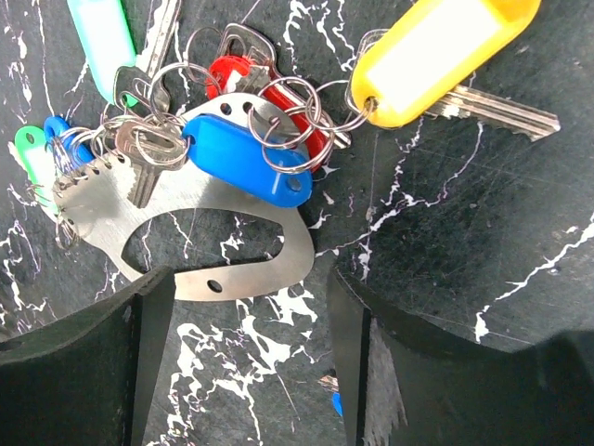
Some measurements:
Q: Looking at the image, how far left or right of the fingertips is the blue tag at pixel (225, 153)?
A: 0.6 cm left
Q: How far ahead of your fingertips is the yellow tag at pixel (449, 32), counting only the way the gripper faces?
A: 1.2 cm
Q: For this image, determine the depth of the blue tag at pixel (225, 153).
a: 24.9 cm
b: 13.5 cm
c: 7.4 cm
A: b: 13.5 cm
Q: Looking at the image, is the yellow tag at pixel (449, 32) situated on the gripper's left or right?
a: left
b: right
A: b: right
